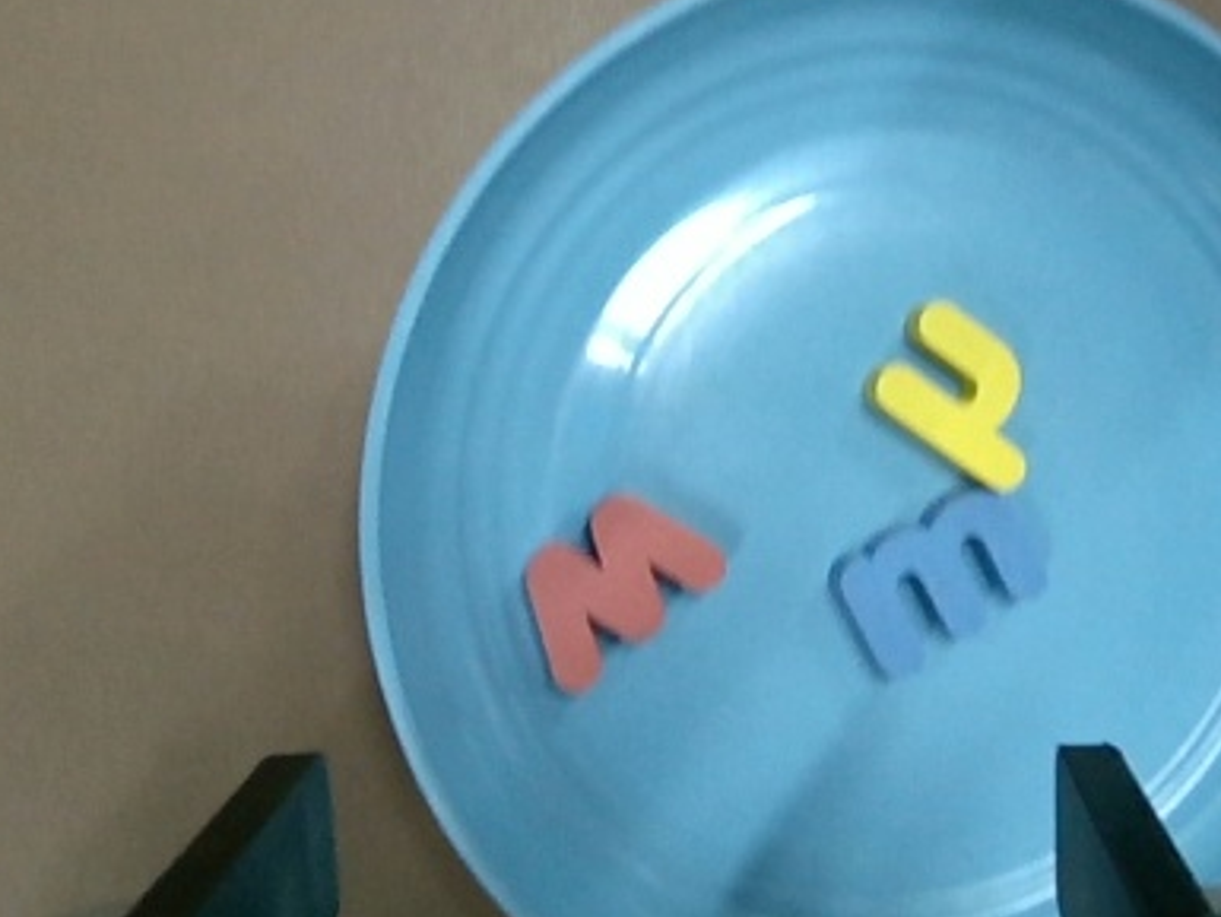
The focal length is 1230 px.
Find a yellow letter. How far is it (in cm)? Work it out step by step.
Position in the image: (946, 407)
Endpoints: (930, 447), (1008, 343)
Apparent span = sqrt((1008 - 930)^2 + (447 - 343)^2) = 130 px
Real span ≈ 2.4 cm
Depth = focal length * real span / apparent span = 1230 * 2.4 / 130 = 22.7 cm
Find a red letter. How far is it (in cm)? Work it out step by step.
Position in the image: (620, 594)
Endpoints: (540, 640), (680, 524)
Apparent span = sqrt((680 - 540)^2 + (640 - 524)^2) = 182 px
Real span ≈ 3.1 cm
Depth = focal length * real span / apparent span = 1230 * 3.1 / 182 = 21.0 cm
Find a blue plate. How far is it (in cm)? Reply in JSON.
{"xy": [1184, 280], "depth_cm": 24.3}
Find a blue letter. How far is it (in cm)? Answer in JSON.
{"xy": [940, 572], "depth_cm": 22.8}
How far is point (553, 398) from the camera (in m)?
0.219
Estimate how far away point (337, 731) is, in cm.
21.5
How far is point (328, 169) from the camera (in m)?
0.218
